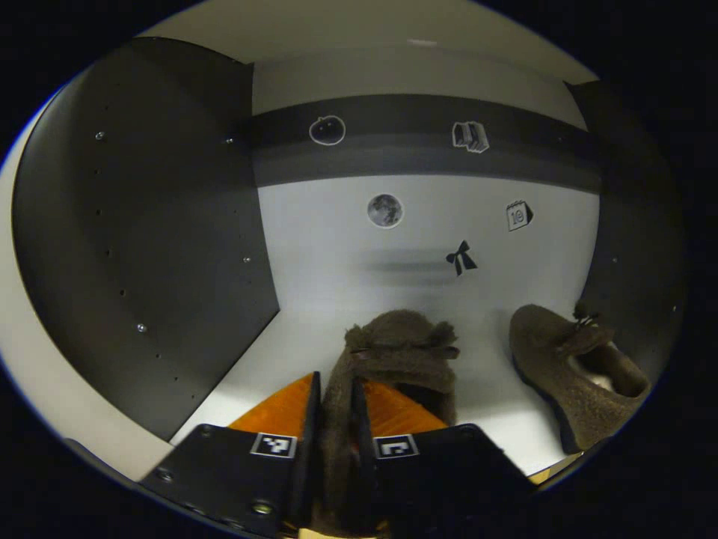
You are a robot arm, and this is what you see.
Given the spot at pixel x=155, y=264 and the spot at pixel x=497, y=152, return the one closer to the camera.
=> The spot at pixel x=155, y=264
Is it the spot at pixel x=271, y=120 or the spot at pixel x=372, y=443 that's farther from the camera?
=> The spot at pixel x=271, y=120
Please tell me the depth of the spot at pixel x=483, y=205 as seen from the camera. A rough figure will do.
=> 10 in
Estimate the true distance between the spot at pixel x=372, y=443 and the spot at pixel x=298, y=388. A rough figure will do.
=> 3 in
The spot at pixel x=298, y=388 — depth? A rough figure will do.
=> 5 in
